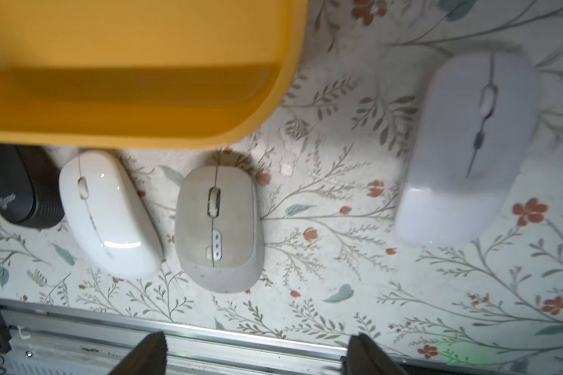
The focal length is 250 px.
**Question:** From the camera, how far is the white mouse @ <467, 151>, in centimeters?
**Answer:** 14.1 centimeters.

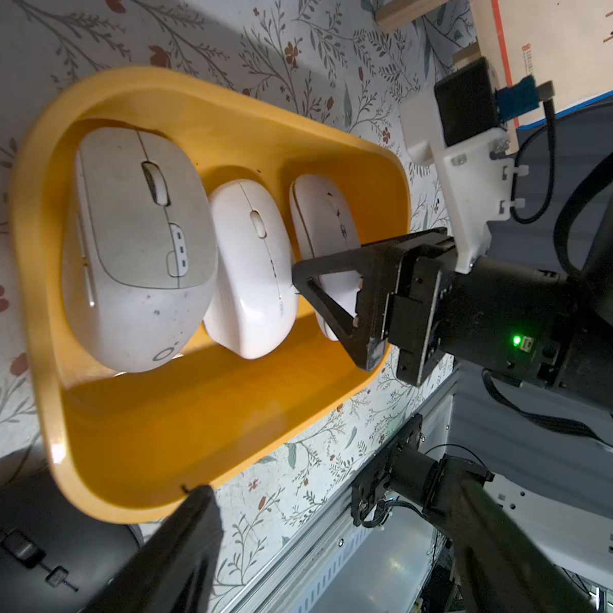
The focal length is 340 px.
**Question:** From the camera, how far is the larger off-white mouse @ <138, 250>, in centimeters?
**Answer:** 13.5 centimeters.

